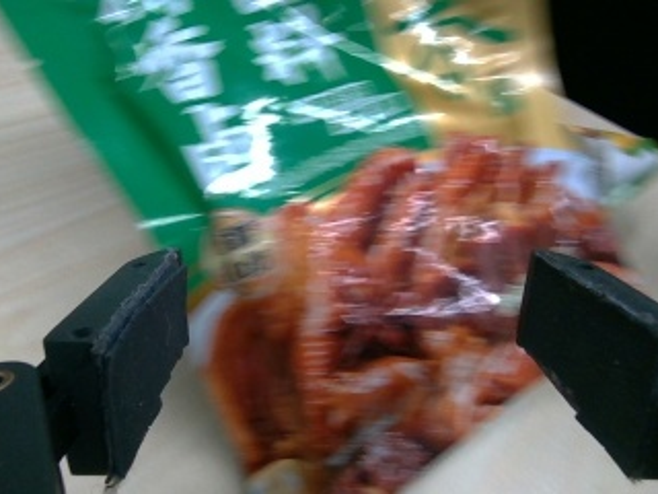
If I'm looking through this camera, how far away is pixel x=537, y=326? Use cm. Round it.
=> 9 cm
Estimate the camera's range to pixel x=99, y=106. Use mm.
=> 120 mm
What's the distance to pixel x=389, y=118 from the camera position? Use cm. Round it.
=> 15 cm
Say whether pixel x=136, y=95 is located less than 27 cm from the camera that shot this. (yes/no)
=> yes
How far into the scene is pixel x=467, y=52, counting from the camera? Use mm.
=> 159 mm
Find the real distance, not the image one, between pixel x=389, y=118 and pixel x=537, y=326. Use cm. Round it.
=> 8 cm
